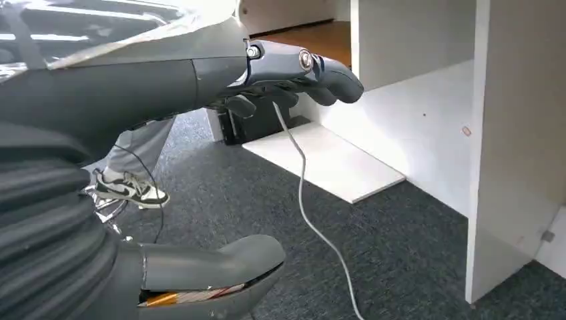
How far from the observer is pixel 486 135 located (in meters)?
0.384

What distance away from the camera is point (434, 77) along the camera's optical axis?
89.4 cm

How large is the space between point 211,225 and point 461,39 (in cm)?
91.9

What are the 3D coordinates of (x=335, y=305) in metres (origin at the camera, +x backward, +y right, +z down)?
(-0.715, 0.132, 0.358)

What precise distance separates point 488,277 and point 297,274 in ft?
1.513

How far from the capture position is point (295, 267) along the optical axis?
839 mm

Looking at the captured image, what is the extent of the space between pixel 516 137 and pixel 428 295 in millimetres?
477

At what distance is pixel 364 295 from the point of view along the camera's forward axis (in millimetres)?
730

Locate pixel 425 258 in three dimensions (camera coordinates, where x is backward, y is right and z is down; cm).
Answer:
(-82.1, 40.8, 27.7)

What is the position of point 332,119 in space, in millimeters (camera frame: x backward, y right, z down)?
(-1514, 263, -221)

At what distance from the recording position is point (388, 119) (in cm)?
114.5

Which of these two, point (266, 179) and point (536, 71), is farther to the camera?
point (266, 179)

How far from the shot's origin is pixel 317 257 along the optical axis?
859mm

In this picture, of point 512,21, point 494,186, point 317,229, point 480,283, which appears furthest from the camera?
point 317,229

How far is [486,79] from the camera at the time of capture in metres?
0.331

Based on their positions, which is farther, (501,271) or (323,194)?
(323,194)

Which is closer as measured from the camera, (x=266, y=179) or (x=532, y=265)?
(x=532, y=265)

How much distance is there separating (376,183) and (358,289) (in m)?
0.502

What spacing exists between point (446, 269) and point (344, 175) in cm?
53.2

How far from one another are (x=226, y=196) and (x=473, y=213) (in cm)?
90.2

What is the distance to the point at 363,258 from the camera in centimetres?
83.3

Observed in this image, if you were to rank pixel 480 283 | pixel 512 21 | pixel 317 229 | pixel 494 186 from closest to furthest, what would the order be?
pixel 512 21, pixel 494 186, pixel 480 283, pixel 317 229

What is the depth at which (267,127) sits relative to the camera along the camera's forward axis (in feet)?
5.681
